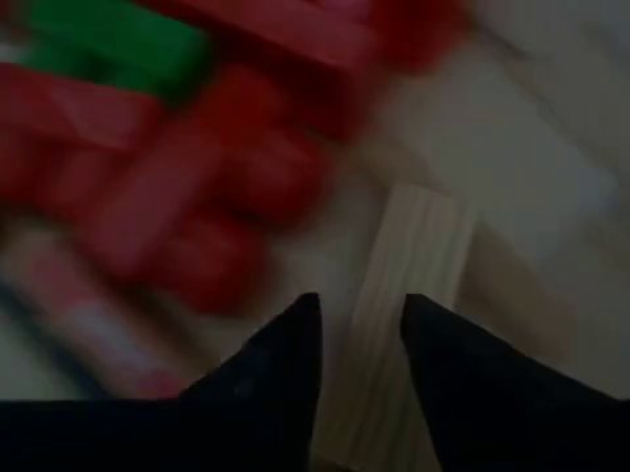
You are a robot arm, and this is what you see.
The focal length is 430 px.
Need depth of the pale wooden bar at (410, 249) from the camera. I need it in cm. A rough figure will do.
=> 10 centimetres from the camera.
What is the depth value of the surface at (414, 168)? I need it in cm. A rough figure will do.
=> Roughly 11 centimetres from the viewpoint.
For the log: distance between the pale wooden bar at (410, 249) and the surface at (621, 300)? I need it in cm. A rough figure will do.
=> 5 centimetres or so.
